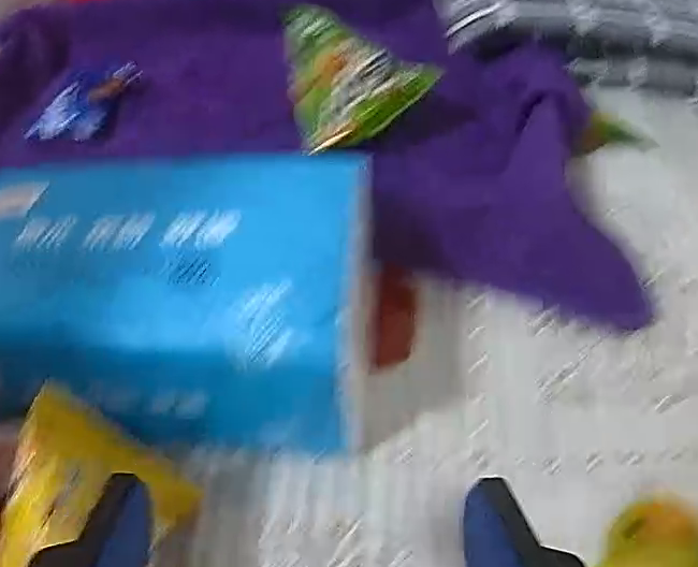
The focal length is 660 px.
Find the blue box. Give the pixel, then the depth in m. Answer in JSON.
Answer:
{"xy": [143, 287], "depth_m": 0.193}

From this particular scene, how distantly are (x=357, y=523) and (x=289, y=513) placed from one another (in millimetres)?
22

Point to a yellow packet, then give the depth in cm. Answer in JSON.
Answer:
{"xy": [68, 481], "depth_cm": 15.3}

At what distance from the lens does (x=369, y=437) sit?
222 millimetres

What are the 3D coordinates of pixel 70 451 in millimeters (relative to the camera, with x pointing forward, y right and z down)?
(158, -73, 44)

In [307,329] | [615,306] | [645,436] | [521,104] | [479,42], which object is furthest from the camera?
[479,42]

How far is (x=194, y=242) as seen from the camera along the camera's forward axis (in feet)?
0.664

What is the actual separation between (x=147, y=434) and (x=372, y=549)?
0.086m

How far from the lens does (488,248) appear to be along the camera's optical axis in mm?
250

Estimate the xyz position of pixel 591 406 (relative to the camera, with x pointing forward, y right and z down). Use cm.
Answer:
(22.2, 8.7, 4.3)

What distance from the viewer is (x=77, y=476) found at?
15.6cm

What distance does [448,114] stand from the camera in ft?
1.096

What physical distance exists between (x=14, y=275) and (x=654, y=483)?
0.745 ft

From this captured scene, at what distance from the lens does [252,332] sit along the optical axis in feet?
0.595

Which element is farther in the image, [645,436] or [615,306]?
[615,306]

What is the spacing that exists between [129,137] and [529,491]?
0.890 ft

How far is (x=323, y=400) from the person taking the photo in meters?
0.192

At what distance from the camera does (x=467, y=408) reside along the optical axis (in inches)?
8.92

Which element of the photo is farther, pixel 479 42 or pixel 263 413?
pixel 479 42
